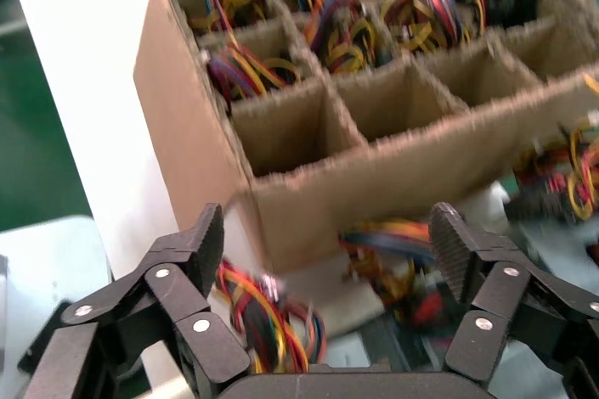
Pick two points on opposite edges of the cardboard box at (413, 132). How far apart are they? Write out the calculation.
Real size ≈ 41.7 cm
Endpoints: (149, 132), (556, 132)
Size in pixels = 556 − 149 = 407 px
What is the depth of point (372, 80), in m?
0.353
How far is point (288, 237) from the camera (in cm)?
32.3
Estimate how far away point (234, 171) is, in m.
0.268
